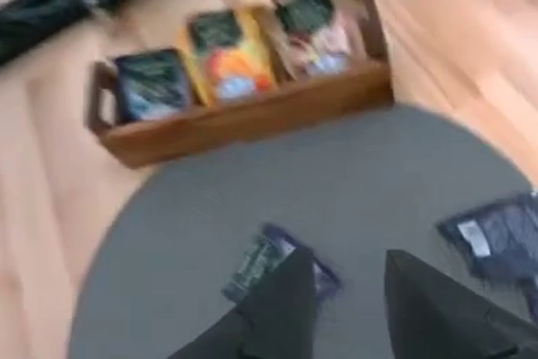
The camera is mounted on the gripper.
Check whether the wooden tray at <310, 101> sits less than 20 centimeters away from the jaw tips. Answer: no
